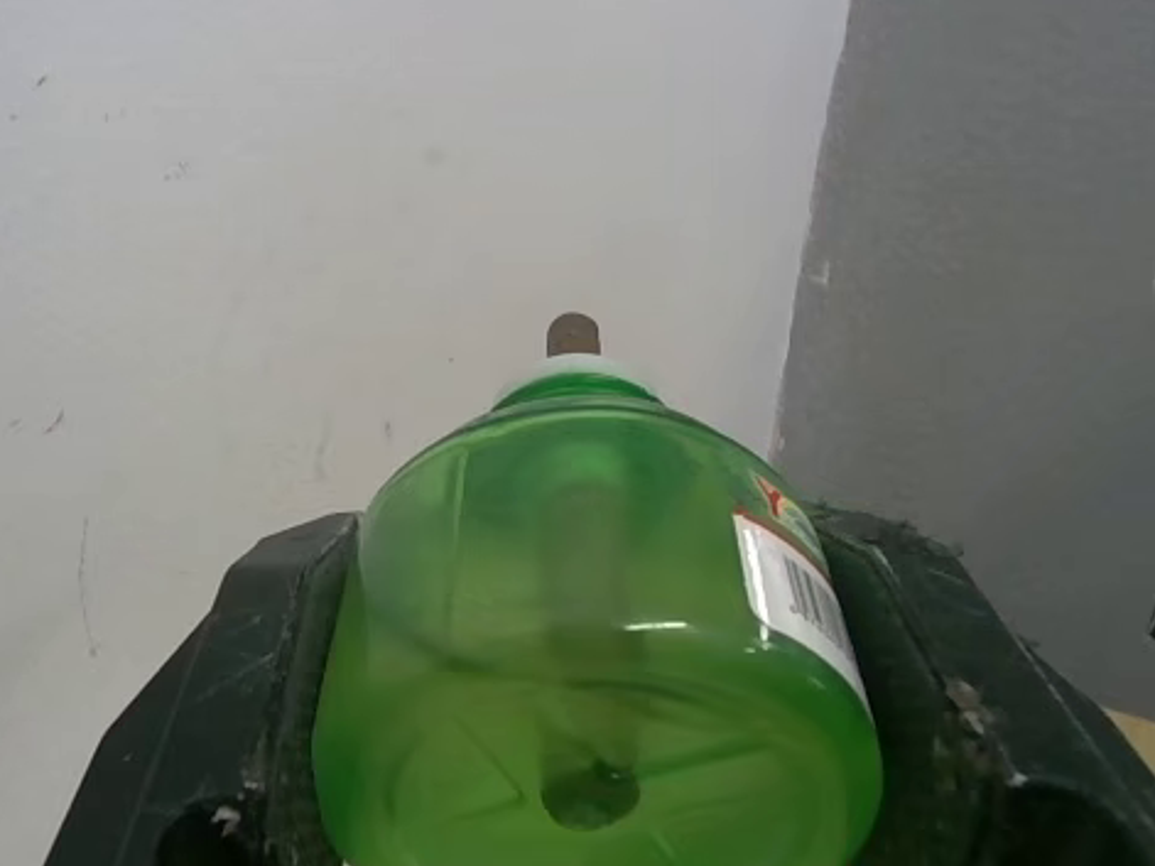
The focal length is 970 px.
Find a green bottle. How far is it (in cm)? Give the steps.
Position in the image: (594, 732)
Edge pixels: (314, 737), (827, 586)
Span in the image = sqrt((827 - 314)**2 + (737 - 586)**2) = 535 px
Actual span ~ 4.2 cm
Distance from the camera = focal length * actual span / span in the image = 970 * 4.2 / 535 = 7.6 cm
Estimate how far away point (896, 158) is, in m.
0.573
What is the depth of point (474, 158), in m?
0.288
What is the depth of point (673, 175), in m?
0.411
